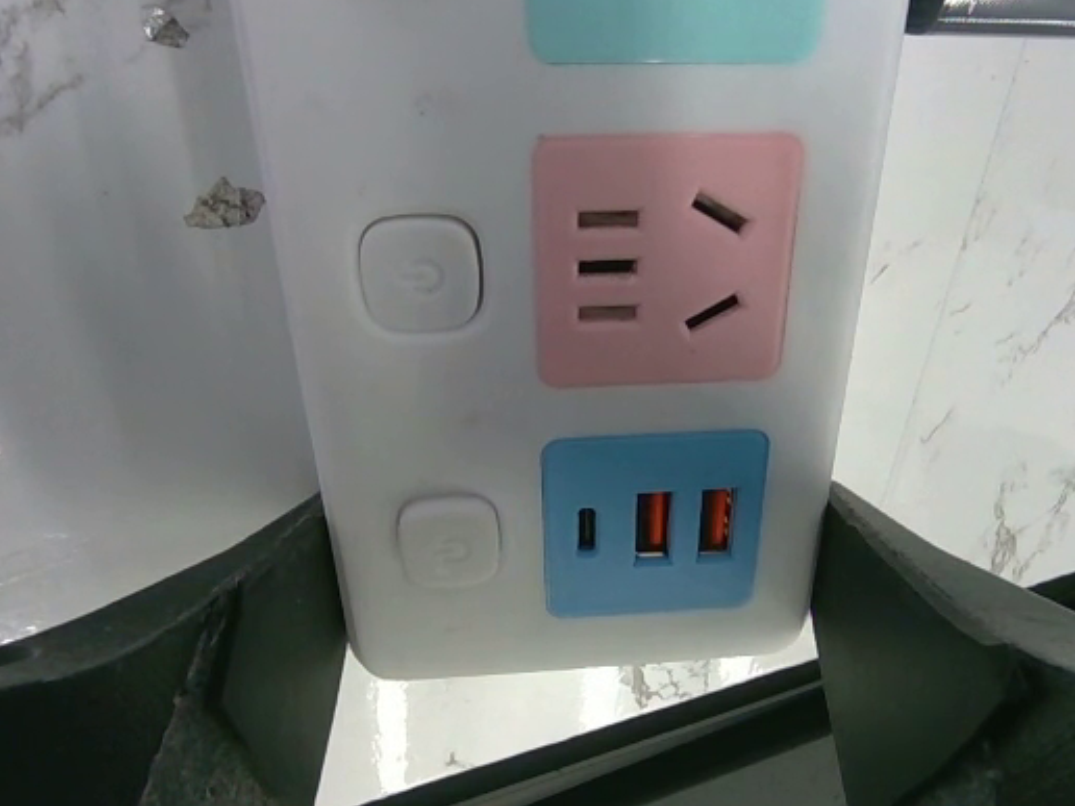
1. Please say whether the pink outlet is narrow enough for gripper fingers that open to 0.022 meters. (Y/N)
N
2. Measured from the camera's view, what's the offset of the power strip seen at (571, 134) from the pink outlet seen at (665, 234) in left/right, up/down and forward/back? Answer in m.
left: 0.012, up: 0.010 and back: 0.007
